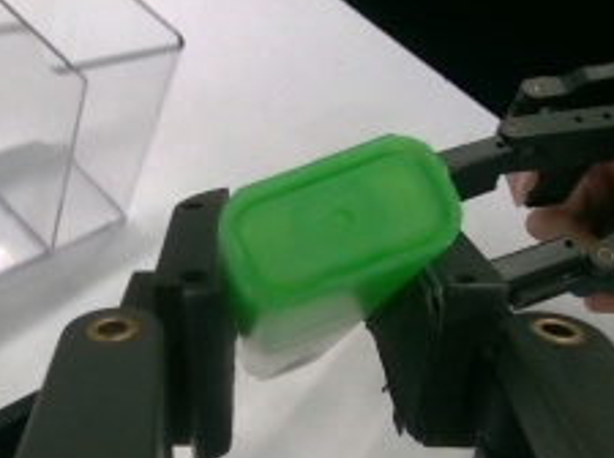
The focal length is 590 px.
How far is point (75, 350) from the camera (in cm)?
7.4
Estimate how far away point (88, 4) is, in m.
0.211
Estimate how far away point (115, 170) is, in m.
0.224
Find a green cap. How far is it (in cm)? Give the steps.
Position in the image: (331, 230)
Edges: (229, 291), (460, 207)
Size in pixels = √((460 − 229)² + (291 − 207)²) = 246 px
True size ≈ 3.3 cm
Depth = focal length × true size / size in pixels = 590 × 3.3 / 246 = 7.9 cm
